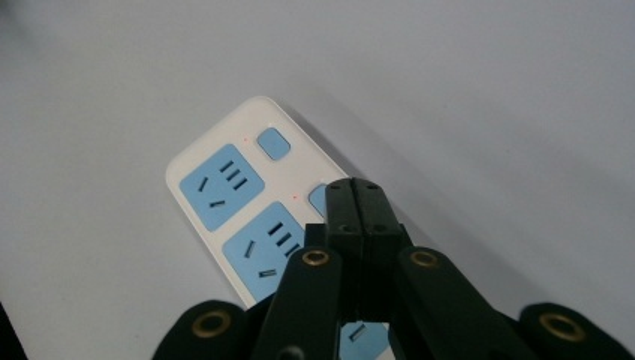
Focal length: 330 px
Between the spot at column 217, row 17 and the spot at column 358, row 240, which is at greater depth?
(A) the spot at column 217, row 17 (B) the spot at column 358, row 240

A

Looking at this photo, what's the depth of the spot at column 545, row 27?
(A) 27.5 cm (B) 60.7 cm (C) 18.5 cm (D) 40.9 cm

C

Say whether the spot at column 41, row 131 sits closer to the lens than the spot at column 403, row 93 does.
(A) Yes (B) No

B

Roughly how much farther back than the spot at column 57, row 294 is the spot at column 33, row 158?
(A) 4.1 cm (B) 7.6 cm

A

